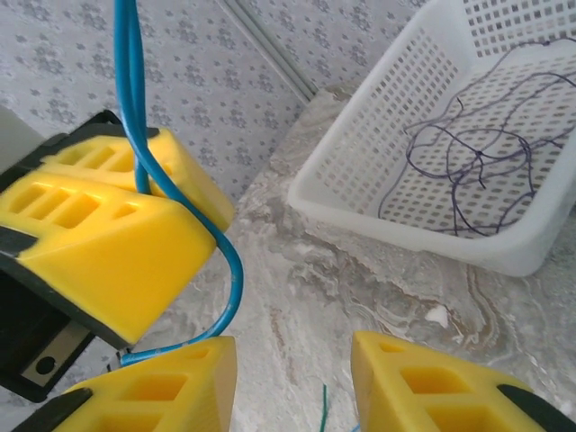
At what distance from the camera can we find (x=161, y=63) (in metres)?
0.708

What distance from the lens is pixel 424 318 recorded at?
313 millimetres

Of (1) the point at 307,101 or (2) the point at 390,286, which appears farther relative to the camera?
(1) the point at 307,101

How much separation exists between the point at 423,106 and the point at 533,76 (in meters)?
0.119

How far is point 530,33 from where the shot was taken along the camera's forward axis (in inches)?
15.62

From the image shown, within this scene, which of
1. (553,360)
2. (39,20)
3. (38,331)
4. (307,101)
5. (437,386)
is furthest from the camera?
(307,101)

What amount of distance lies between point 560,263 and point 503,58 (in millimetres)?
282

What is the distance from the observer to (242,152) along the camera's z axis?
0.826m

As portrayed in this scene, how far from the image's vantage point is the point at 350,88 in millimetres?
718

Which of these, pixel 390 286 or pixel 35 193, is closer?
pixel 35 193

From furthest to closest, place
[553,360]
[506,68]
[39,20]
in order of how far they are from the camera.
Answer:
[39,20] → [506,68] → [553,360]

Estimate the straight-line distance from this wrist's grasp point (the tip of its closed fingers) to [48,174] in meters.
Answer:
0.084

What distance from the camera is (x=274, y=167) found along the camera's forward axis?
29.06 inches

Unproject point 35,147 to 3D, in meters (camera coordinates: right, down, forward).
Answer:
(-0.093, -0.025, 0.127)

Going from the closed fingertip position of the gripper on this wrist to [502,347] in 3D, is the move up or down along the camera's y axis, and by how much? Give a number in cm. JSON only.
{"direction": "down", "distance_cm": 6.2}

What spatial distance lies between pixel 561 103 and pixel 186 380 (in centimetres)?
42.2

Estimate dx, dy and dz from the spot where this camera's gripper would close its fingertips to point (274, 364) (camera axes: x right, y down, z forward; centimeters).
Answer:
(-1.9, 13.6, 31.0)

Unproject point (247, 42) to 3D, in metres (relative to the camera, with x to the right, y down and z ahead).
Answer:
(-0.095, -0.399, 0.803)

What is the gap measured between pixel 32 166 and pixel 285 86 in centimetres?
82.6

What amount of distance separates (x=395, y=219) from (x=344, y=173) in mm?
80

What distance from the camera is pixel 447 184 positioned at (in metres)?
0.380

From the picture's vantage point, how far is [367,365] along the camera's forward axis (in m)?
0.075

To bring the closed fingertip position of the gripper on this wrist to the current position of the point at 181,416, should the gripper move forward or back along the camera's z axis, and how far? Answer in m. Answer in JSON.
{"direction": "back", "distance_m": 0.038}

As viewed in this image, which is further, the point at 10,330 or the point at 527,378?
the point at 527,378

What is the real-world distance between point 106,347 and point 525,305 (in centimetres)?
73.8

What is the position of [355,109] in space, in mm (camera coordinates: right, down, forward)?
(79, -129, 421)

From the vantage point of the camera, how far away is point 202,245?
3.14 inches
